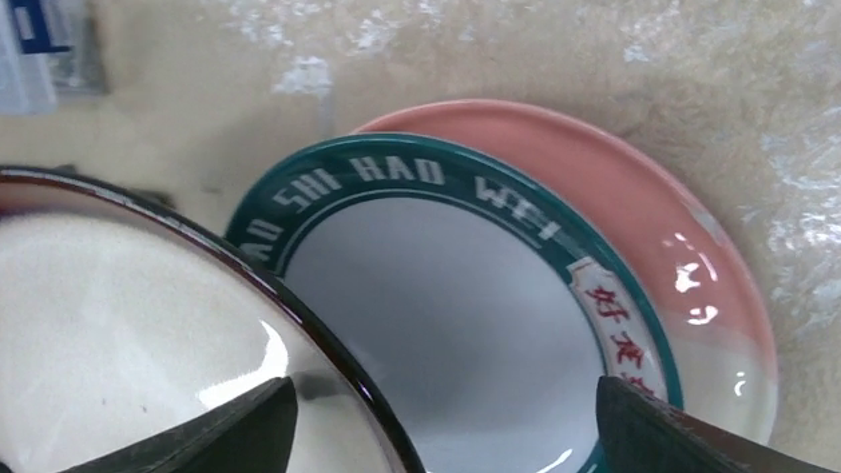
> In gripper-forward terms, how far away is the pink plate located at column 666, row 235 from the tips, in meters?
approx. 0.05 meters
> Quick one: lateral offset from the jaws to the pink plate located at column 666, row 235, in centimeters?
right 7 centimeters
